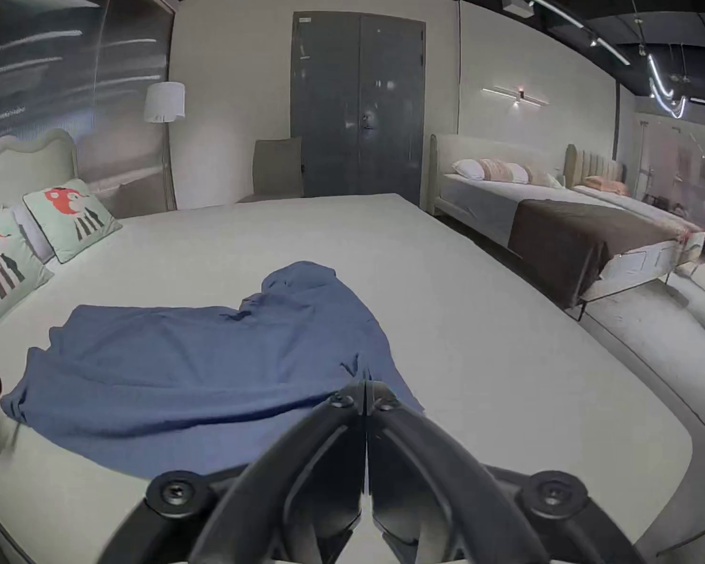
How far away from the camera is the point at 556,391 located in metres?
0.261

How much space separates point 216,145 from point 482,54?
3254 millimetres

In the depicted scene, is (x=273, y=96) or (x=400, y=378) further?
(x=273, y=96)

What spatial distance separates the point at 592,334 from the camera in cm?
105.8

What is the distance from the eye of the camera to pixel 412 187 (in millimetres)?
2956

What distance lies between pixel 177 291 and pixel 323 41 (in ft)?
9.588

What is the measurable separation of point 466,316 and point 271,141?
1970 millimetres

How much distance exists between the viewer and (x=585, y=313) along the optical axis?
1.212 meters

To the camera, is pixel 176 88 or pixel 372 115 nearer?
pixel 176 88

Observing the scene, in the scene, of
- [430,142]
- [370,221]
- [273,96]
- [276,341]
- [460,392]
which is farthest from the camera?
[430,142]

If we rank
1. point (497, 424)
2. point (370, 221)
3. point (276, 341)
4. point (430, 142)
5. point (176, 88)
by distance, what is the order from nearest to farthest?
point (497, 424) < point (276, 341) < point (370, 221) < point (176, 88) < point (430, 142)

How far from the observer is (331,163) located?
270.2 cm

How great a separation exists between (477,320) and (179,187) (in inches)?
123.41

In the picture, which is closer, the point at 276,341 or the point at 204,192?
the point at 276,341

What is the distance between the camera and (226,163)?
2.465m

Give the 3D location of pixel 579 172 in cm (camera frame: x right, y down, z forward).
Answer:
(346.4, -164.6, 289.8)

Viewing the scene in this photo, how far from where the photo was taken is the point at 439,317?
1.378 ft

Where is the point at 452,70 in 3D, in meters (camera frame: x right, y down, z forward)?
(1.111, -2.419, 2.292)

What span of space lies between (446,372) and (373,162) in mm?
2836

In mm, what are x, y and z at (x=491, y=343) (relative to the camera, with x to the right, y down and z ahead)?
(204, 94, 357)

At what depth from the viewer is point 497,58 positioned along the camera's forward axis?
2.197 metres

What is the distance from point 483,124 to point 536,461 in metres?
3.487

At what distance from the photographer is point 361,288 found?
508 millimetres
